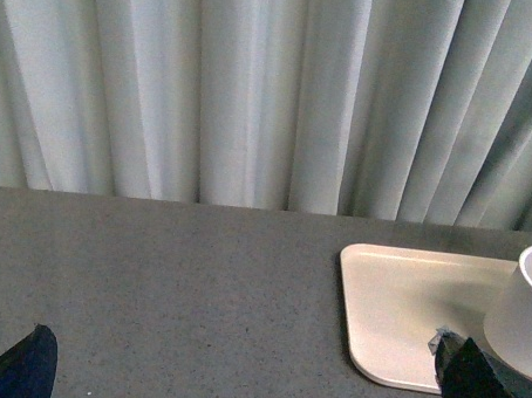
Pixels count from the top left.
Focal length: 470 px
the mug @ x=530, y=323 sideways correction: Right 248 millimeters.
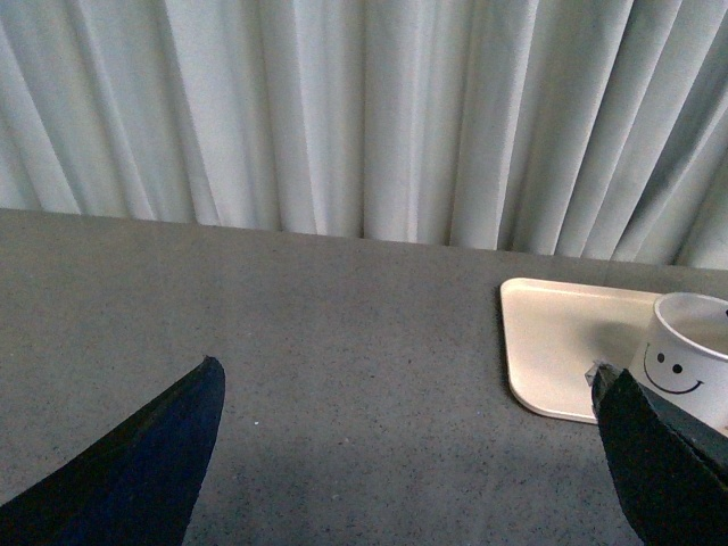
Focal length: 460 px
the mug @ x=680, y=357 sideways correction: Right 246 millimeters.
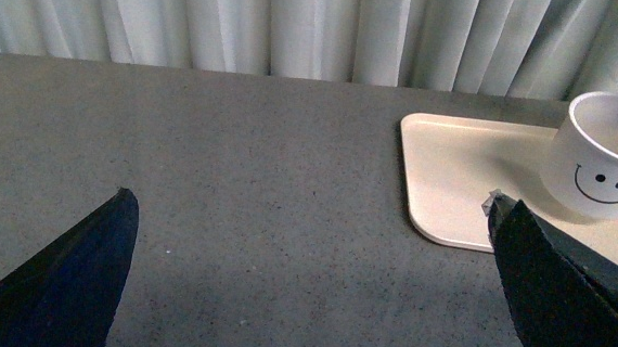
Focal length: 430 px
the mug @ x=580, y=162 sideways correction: Right 266 millimeters.
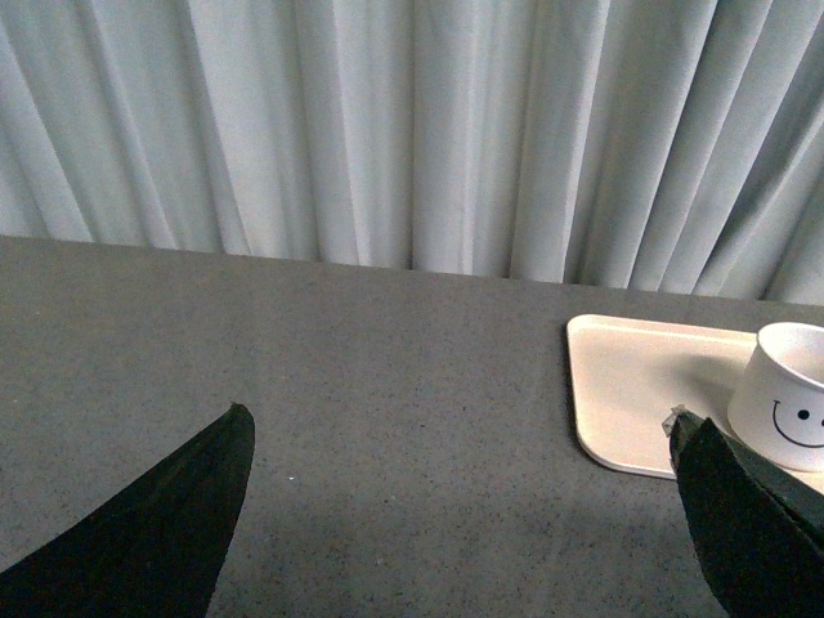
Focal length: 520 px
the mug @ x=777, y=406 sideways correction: Right 255 millimeters.
